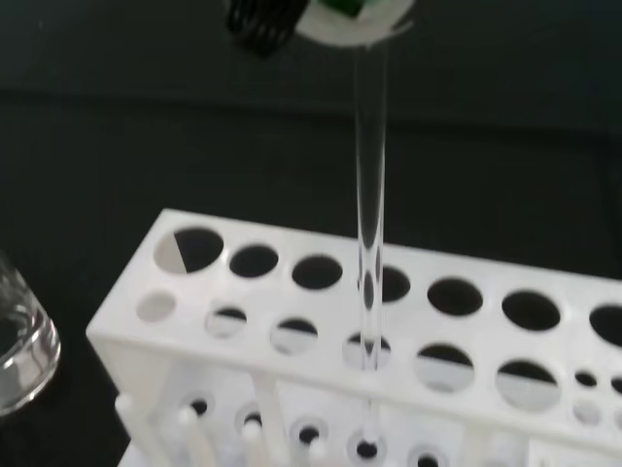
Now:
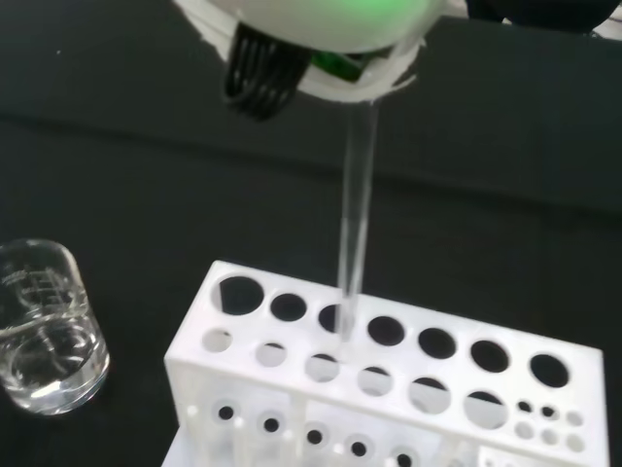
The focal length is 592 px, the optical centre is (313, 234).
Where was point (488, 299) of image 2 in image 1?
[535, 253]
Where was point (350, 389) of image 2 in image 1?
[331, 363]
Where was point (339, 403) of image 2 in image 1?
[315, 382]
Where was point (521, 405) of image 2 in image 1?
[580, 376]
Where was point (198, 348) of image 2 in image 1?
[131, 318]
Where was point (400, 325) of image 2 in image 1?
[404, 275]
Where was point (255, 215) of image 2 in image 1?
[246, 175]
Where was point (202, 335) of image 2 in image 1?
[137, 301]
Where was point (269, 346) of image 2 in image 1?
[225, 312]
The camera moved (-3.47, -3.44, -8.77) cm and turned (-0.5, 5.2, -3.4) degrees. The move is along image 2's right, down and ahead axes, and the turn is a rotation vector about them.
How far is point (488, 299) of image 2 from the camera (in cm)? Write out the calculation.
Same point in image 1: (535, 253)
Lens distortion: small
With the camera's turn undone = (535, 253) rotated by (0.5, -5.2, 3.4) degrees = (474, 259)
Shift in y = 259 - 299 = -40 px
Pixels from centre = 259 - 234 = 25 px
Depth = (focal length × move down - pixels from centre × move ahead) / shift = (592 × (-3.44) - 25 × (-8.77)) / (-40) = (-2036.48 - (-219.25)) / (-40) = -1817.23 / (-40) = 45.4 cm
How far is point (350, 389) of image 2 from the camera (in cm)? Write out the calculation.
Same point in image 1: (331, 363)
Lens distortion: small
With the camera's turn undone = (331, 363) rotated by (0.5, -5.2, 3.4) degrees = (270, 357)
Shift in x = 270 - 350 = -80 px
Pixels from centre = 270 - 313 = -43 px
Depth = (focal length × move right - pixels from centre × move ahead) / shift = (592 × (-3.47) - (-43) × (-8.77)) / (-80) = (-2054.24 - 377.11) / (-80) = -2431.35 / (-80) = 30.4 cm
